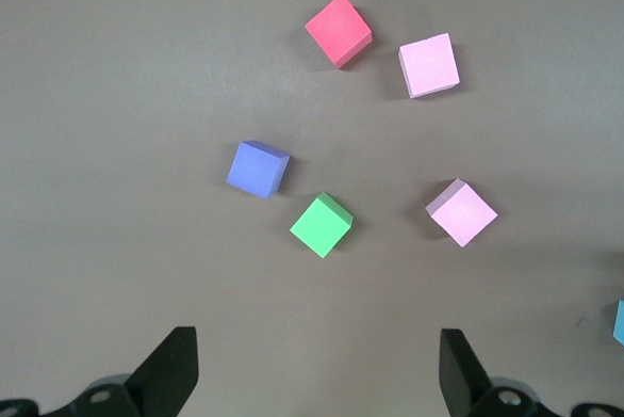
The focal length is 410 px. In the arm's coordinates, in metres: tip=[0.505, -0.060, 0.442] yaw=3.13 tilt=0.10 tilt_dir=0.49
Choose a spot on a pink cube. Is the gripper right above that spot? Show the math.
Pink cube: pixel (460, 210)
Going straight down, the gripper lands at: (363, 197)
Gap right in the picture ≈ 0.129 m
Gap up in the picture ≈ -0.011 m
Picture right, in the arm's axes = (cos(yaw), sin(yaw)) = (cos(3.13), sin(3.13)) = (-1.000, 0.012)
Picture up, in the arm's axes = (-sin(yaw), cos(yaw)) = (-0.012, -1.000)
Move = gap right · picture right + gap up · picture up = 0.129 · (-1.000, 0.012) + (-0.011) · (-0.012, -1.000) = (-0.129, 0.013) m
New position = tip + move = (0.505, -0.060) + (-0.129, 0.013) = (0.376, -0.047) m
Length of the move = √((-0.129)² + 0.013²) = 0.130 m
Lined up (within 0.02 m)? 0.130 ≥ 0.02, so no
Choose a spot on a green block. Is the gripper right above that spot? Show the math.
Green block: pixel (323, 224)
Going straight down, the gripper lands at: (363, 197)
Gap right in the picture ≈ -0.052 m
Gap up in the picture ≈ -0.028 m
Picture right, in the arm's axes = (cos(yaw), sin(yaw)) = (cos(3.13), sin(3.13)) = (-1.000, 0.012)
Picture up, in the arm's axes = (-sin(yaw), cos(yaw)) = (-0.012, -1.000)
Move = gap right · picture right + gap up · picture up = -0.052 · (-1.000, 0.012) + (-0.028) · (-0.012, -1.000) = (0.052, 0.027) m
New position = tip + move = (0.505, -0.060) + (0.052, 0.027) = (0.557, -0.033) m
Length of the move = √(0.052² + 0.027²) = 0.059 m
Lined up (within 0.02 m)? 0.059 ≥ 0.02, so no
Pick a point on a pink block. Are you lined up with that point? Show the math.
Pink block: pixel (339, 31)
Going straight down, the gripper lands at: (363, 197)
Gap right in the picture ≈ -0.024 m
Gap up in the picture ≈ 0.219 m
Picture right, in the arm's axes = (cos(yaw), sin(yaw)) = (cos(3.13), sin(3.13)) = (-1.000, 0.012)
Picture up, in the arm's axes = (-sin(yaw), cos(yaw)) = (-0.012, -1.000)
Move = gap right · picture right + gap up · picture up = -0.024 · (-1.000, 0.012) + 0.219 · (-0.012, -1.000) = (0.021, -0.219) m
New position = tip + move = (0.505, -0.060) + (0.021, -0.219) = (0.526, -0.279) m
Length of the move = √(0.021² + (-0.219)²) = 0.220 m
Lined up (within 0.02 m)? 0.220 ≥ 0.02, so no
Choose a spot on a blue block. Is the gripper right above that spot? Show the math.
Blue block: pixel (259, 165)
Going straight down, the gripper lands at: (363, 197)
Gap right in the picture ≈ -0.135 m
Gap up in the picture ≈ 0.052 m
Picture right, in the arm's axes = (cos(yaw), sin(yaw)) = (cos(3.13), sin(3.13)) = (-1.000, 0.012)
Picture up, in the arm's axes = (-sin(yaw), cos(yaw)) = (-0.012, -1.000)
Move = gap right · picture right + gap up · picture up = -0.135 · (-1.000, 0.012) + 0.052 · (-0.012, -1.000) = (0.134, -0.054) m
New position = tip + move = (0.505, -0.060) + (0.134, -0.054) = (0.639, -0.114) m
Length of the move = √(0.134² + (-0.054)²) = 0.144 m
Lined up (within 0.02 m)? 0.144 ≥ 0.02, so no
